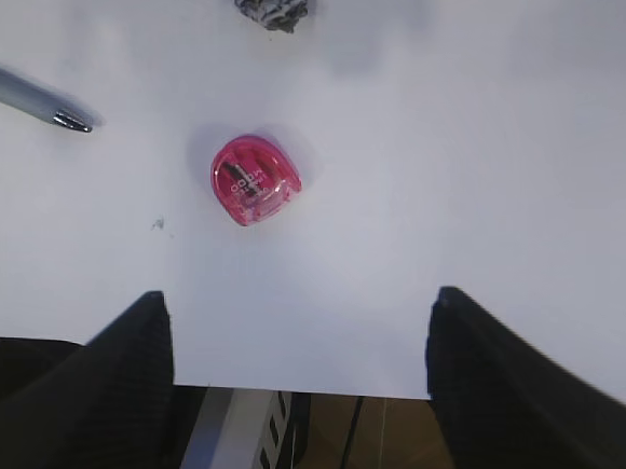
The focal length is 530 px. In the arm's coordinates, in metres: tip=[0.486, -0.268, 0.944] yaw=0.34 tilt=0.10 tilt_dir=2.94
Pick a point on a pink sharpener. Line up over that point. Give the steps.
Pink sharpener: at (254, 180)
Spot straight below the gripper: (314, 133)
Offset right in the image ≈ -0.028 m
Offset up in the image ≈ -0.019 m
Image right, in the arm's axes = (cos(yaw), sin(yaw)) = (cos(0.34), sin(0.34)) = (0.943, 0.333)
Image up, in the arm's axes = (-sin(yaw), cos(yaw)) = (-0.333, 0.943)
Move = offset right × image right + offset up × image up = -0.028 × (0.943, 0.333) + (-0.019) × (-0.333, 0.943) = (-0.020, -0.027) m
Goal = tip + move = (0.486, -0.268) + (-0.020, -0.027) = (0.466, -0.295) m
Length of the move = √((-0.020)² + (-0.027)²) = 0.034 m
Lined up before the move (within 0.02 m)? 0.034 ≥ 0.02, so no
